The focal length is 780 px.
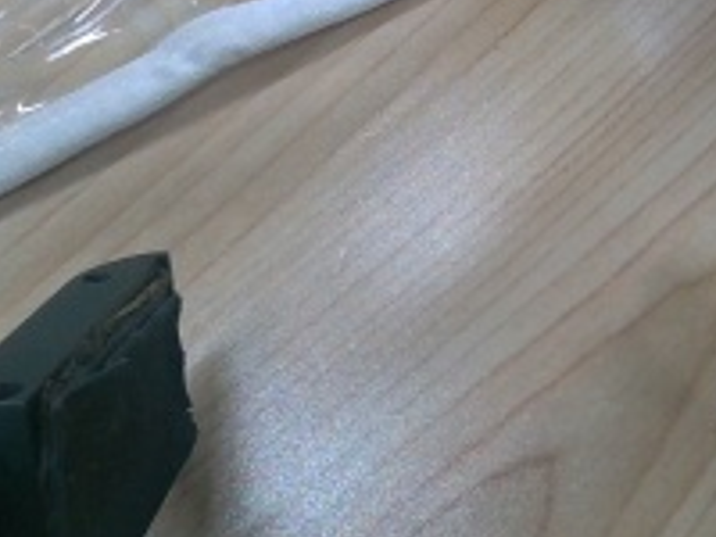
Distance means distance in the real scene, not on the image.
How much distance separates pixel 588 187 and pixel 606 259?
0.013 meters

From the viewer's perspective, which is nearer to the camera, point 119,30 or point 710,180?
point 710,180

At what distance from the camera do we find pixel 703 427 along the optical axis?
104 millimetres

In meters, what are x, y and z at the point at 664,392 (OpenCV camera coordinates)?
(0.043, 0.017, 0.107)

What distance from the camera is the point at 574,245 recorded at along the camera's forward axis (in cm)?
11.8

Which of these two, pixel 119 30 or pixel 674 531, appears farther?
pixel 119 30

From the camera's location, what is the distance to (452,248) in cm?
12.0

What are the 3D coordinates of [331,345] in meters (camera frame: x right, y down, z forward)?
(-0.004, 0.011, 0.114)

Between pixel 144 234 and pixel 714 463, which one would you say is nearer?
pixel 714 463

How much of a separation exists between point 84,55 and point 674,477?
11.9 cm

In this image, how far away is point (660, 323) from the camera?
0.365ft

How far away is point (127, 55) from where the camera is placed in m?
0.141

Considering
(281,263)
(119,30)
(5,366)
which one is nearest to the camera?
(5,366)

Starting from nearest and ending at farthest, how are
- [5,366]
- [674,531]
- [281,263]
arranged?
[5,366], [674,531], [281,263]

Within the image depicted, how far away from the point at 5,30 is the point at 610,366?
4.71 inches

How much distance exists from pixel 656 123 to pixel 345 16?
57mm

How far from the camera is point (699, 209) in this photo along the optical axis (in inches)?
4.72

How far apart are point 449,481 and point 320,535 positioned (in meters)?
0.019

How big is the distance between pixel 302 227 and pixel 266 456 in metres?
0.036

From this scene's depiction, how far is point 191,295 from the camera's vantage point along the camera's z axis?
0.119 meters

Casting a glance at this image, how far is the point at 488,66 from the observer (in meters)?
0.136

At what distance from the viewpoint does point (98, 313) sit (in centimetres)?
8.1

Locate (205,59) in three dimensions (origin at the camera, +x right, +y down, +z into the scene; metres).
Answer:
(-0.025, -0.035, 0.135)
